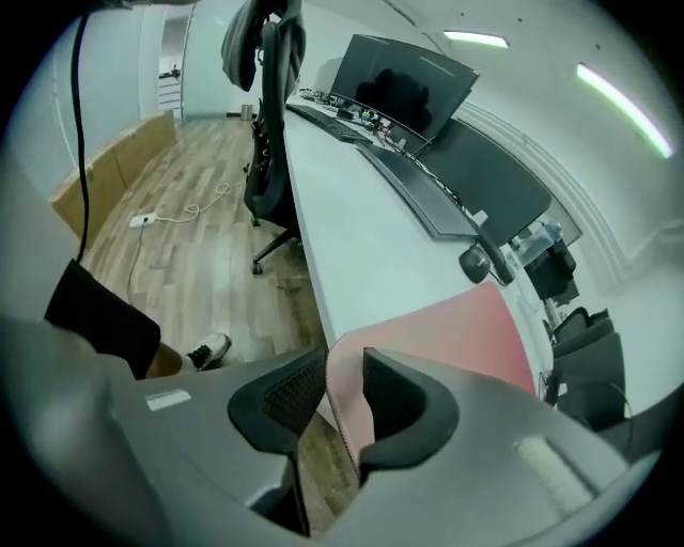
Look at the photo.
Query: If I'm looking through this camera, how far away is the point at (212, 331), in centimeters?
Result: Somewhere near 62.6 cm.
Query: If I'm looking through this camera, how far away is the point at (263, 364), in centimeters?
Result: Somewhere near 6.5 cm.
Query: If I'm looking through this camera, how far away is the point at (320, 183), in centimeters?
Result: Somewhere near 21.8 cm.
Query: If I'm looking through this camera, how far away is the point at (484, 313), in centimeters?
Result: Somewhere near 20.1 cm.
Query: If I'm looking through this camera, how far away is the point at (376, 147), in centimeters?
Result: Somewhere near 37.6 cm.
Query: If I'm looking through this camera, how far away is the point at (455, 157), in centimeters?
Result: Somewhere near 45.0 cm.
